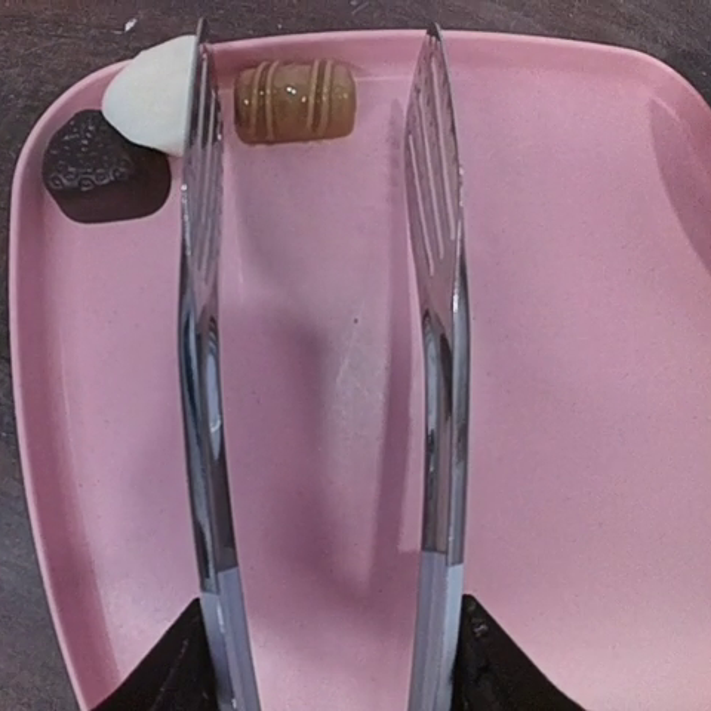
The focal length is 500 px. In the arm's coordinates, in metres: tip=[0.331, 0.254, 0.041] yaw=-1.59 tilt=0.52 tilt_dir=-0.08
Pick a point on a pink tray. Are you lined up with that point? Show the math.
Pink tray: at (622, 541)
Going straight down, the gripper lands at: (329, 577)
Error right in the image ≈ 0.086 m
Error up in the image ≈ 0.001 m
Image right, in the arm's axes = (cos(yaw), sin(yaw)) = (cos(-1.59), sin(-1.59)) = (-0.019, -1.000)
Image up, in the arm's axes = (-sin(yaw), cos(yaw)) = (1.000, -0.019)
Move = error right × image right + error up × image up = 0.086 × (-0.019, -1.000) + 0.001 × (1.000, -0.019) = (-0.001, -0.086) m
Goal = tip + move = (0.331, 0.254) + (-0.001, -0.086) = (0.330, 0.168) m
Length of the move = √((-0.001)² + (-0.086)²) = 0.086 m
Lined up (within 0.02 m)? 0.086 ≥ 0.02, so no
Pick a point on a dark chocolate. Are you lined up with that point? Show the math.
Dark chocolate: at (102, 178)
Going straight down, the gripper lands at: (329, 577)
Error right in the image ≈ -0.054 m
Error up in the image ≈ 0.099 m
Image right, in the arm's axes = (cos(yaw), sin(yaw)) = (cos(-1.59), sin(-1.59)) = (-0.019, -1.000)
Image up, in the arm's axes = (-sin(yaw), cos(yaw)) = (1.000, -0.019)
Move = error right × image right + error up × image up = -0.054 × (-0.019, -1.000) + 0.099 × (1.000, -0.019) = (0.100, 0.052) m
Goal = tip + move = (0.331, 0.254) + (0.100, 0.052) = (0.431, 0.306) m
Length of the move = √(0.100² + 0.052²) = 0.113 m
Lined up (within 0.02 m)? 0.113 ≥ 0.02, so no
